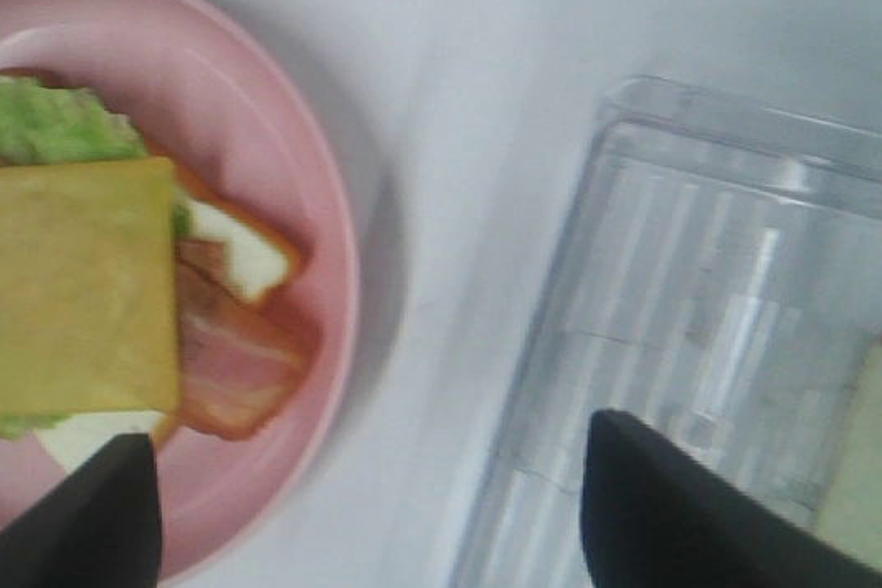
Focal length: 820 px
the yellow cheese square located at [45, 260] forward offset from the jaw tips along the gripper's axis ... 14.1cm.
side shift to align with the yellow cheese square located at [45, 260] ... Left 9.3cm.
